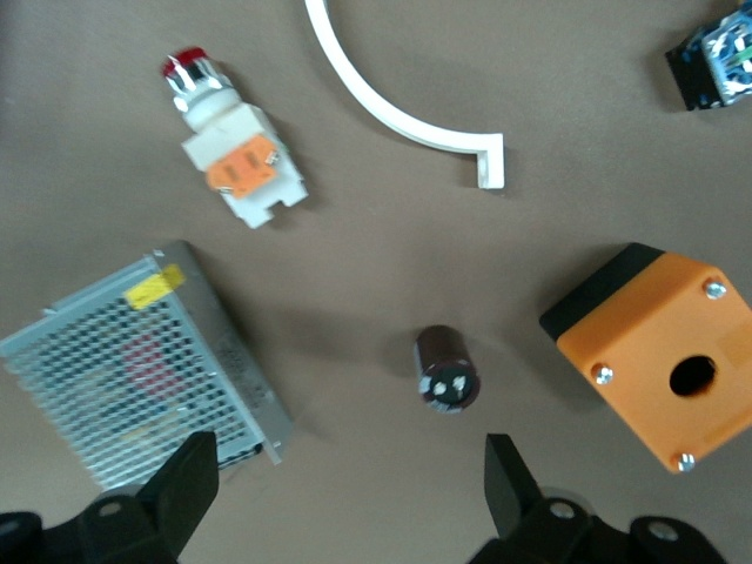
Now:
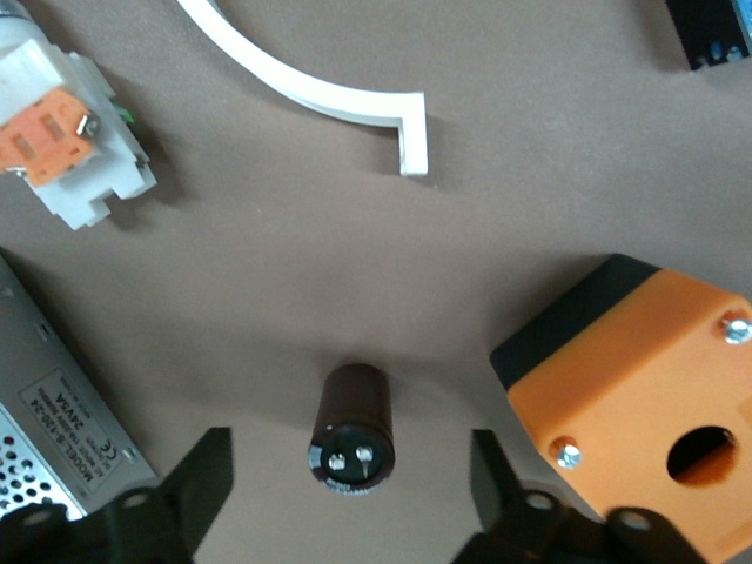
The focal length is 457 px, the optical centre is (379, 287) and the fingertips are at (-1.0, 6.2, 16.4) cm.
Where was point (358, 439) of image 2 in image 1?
[455, 371]
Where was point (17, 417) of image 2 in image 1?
[217, 359]
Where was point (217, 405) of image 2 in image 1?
[335, 358]
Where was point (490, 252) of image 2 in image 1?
[541, 242]
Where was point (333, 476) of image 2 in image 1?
[437, 398]
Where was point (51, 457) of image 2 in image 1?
[235, 388]
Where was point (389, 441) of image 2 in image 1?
[475, 373]
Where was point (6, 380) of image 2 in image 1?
[206, 334]
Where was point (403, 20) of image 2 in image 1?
[482, 79]
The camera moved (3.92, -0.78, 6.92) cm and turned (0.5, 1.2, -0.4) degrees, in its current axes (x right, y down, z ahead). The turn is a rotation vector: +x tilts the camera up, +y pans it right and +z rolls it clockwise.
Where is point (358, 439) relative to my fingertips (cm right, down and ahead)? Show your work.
Match in image 1: (455, 371)
Lens distortion: small
With the camera's turn undone = (455, 371) rotated by (-0.5, -1.2, 0.4) degrees = (445, 375)
Disparity in x = 445 - 358 = 87 px
Pixels from centre = 445 - 379 = 66 px
Depth = (focal length * move right - pixels from centre * move ahead) / disparity = (457 * 3.92 - 66 * 6.92) / 87 = (1791.44 - 456.72) / 87 = 1334.72 / 87 = 15.3 cm
Right of the camera = (x - centre x) * depth / focal length = (358 - 379) * 15.3 / 457 = -0.7 cm
Down from the camera = (y - centre y) * depth / focal length = (439 - 287) * 15.3 / 457 = 5.1 cm
Offset = (right, down, depth) - fingertips = (-0.7, 5.1, 15.3) - (-1.0, 6.2, 16.4) = (0.3, -1.1, -1.1) cm
Would the fingertips close on that exact spot? maybe
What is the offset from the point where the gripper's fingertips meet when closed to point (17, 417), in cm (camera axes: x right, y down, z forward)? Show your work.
Match in image 1: (217, 359)
Lens distortion: small
With the camera's turn undone = (217, 359) rotated by (-0.5, -1.2, 0.4) degrees = (205, 362)
Disparity in x = 205 - 17 = 188 px
Pixels from centre = 205 - 379 = -174 px
Depth = (focal length * move right - pixels from centre * move ahead) / disparity = (457 * 3.92 - (-174) * 6.92) / 188 = (1791.44 - (-1204.08)) / 188 = 2995.52 / 188 = 15.9 cm
Right of the camera: about -12.8 cm
Down from the camera: about 4.6 cm
Offset = (right, down, depth) - fingertips = (-12.8, 4.6, 15.9) - (-1.0, 6.2, 16.4) = (-11.8, -1.6, -0.5) cm
Would the fingertips close on that exact spot? no
